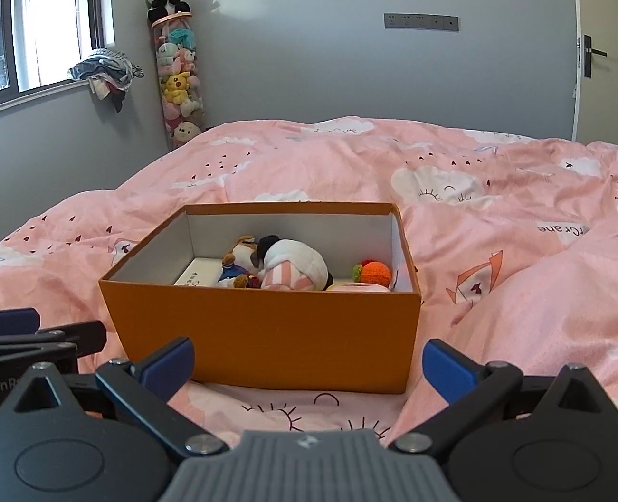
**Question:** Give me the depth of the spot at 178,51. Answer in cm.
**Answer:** 185.6

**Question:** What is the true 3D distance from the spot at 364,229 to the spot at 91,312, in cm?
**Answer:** 37.5

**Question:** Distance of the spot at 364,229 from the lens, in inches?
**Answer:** 18.7

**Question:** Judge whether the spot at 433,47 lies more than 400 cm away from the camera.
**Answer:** No.

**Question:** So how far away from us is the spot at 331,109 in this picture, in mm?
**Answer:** 2029

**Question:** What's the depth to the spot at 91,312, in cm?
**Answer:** 38.9

